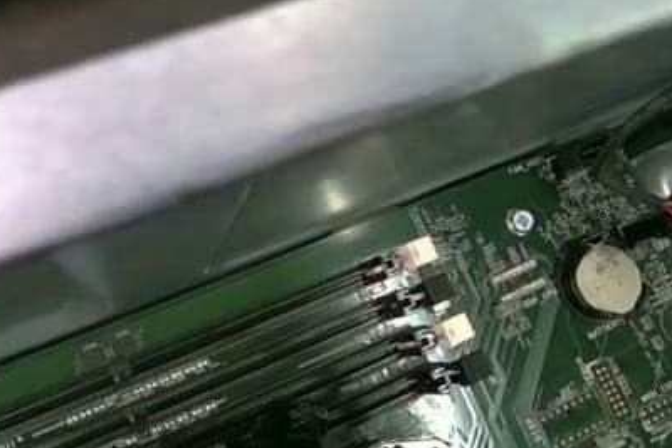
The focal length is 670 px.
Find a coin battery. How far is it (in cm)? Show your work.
Location: (603, 274)
Endpoints: (556, 279), (642, 279)
Size in pixels = 642 - 556 = 86 px
True size ≈ 2.3 cm
Depth = focal length × true size / size in pixels = 670 × 2.3 / 86 = 17.9 cm
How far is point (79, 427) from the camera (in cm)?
16.1
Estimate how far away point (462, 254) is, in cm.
18.8
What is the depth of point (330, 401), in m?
0.170
